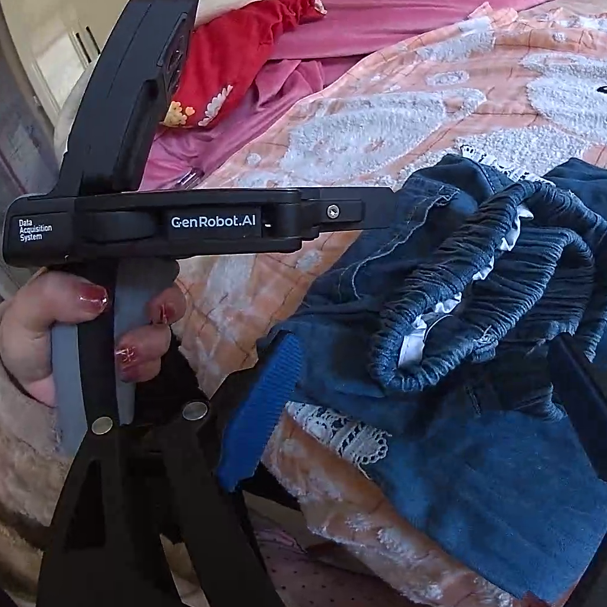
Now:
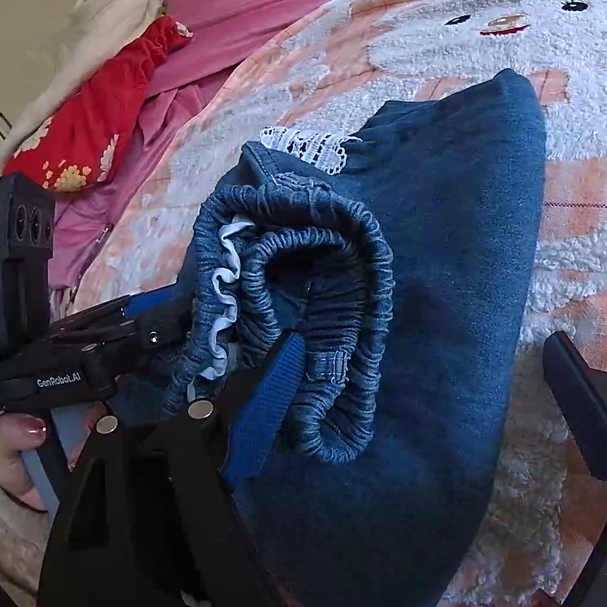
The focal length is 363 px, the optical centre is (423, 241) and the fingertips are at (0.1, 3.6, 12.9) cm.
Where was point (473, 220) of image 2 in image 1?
out of view
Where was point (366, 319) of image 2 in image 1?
[580, 325]
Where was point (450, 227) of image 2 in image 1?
out of view
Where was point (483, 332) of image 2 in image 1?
out of view
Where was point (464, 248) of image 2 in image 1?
out of view
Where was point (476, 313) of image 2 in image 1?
out of view
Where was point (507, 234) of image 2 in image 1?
out of view
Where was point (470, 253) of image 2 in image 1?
out of view
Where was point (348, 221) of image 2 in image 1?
out of view
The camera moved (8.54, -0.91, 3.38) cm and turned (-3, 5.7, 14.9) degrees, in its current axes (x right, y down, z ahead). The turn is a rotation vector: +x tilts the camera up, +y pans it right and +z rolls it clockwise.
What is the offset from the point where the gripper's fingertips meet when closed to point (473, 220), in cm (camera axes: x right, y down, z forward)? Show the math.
Match in image 1: out of view, so can't triangulate
Depth by eye ≈ 13.0 cm
Right of the camera = (x - centre x) × depth / focal length = (473 - 423) × 13.0 / 363 = 1.8 cm
Down from the camera = (y - centre y) × depth / focal length = (220 - 241) × 13.0 / 363 = -0.8 cm
Offset = (right, down, depth) - fingertips = (1.8, -0.8, 13.0) - (0.1, 3.6, 12.9) = (1.7, -4.4, 0.1) cm
Would the fingertips close on that exact spot? no
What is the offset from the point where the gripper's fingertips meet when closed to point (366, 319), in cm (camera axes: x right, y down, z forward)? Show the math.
Match in image 1: (580, 325)
Lens distortion: too large to triangulate
Depth by eye ≈ 11.1 cm
Right of the camera = (x - centre x) × depth / focal length = (366 - 423) × 11.1 / 363 = -1.7 cm
Down from the camera = (y - centre y) × depth / focal length = (319 - 241) × 11.1 / 363 = 2.4 cm
Offset = (right, down, depth) - fingertips = (-1.7, 2.4, 11.1) - (0.1, 3.6, 12.9) = (-1.8, -1.2, -1.8) cm
Would the fingertips close on that exact spot? maybe
